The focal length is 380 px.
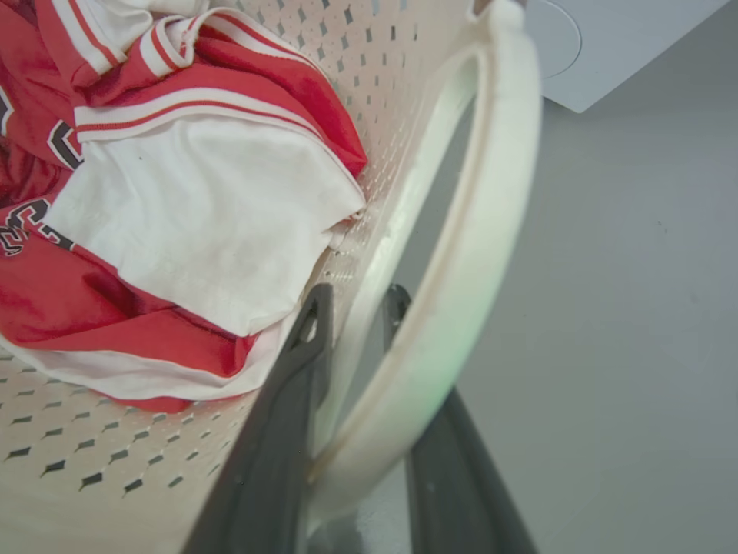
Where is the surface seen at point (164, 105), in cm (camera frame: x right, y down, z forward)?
(-12.1, -10.1, 21.5)

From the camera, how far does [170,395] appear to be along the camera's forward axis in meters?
0.198

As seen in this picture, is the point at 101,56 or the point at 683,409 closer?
the point at 101,56

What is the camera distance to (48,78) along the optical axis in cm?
21.1

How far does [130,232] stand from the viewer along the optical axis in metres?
0.211

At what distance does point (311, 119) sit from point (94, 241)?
0.479 feet

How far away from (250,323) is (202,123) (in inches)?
4.81

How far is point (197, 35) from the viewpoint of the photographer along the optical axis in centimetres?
22.4

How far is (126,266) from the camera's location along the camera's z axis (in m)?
0.209

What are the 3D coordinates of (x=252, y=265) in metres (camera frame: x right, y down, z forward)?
(-0.072, -0.008, 0.229)

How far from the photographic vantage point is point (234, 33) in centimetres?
23.2

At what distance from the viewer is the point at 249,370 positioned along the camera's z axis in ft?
0.711

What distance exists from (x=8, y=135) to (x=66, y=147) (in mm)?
33

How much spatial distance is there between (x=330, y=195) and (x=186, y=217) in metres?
0.087

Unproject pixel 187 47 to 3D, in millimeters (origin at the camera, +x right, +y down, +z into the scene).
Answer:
(-110, -140, 220)

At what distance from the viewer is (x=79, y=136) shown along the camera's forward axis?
8.32 inches

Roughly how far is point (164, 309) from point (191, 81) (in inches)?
5.36

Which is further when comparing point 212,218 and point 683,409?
point 683,409

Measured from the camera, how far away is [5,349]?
0.182m

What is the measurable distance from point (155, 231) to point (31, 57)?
13.5cm
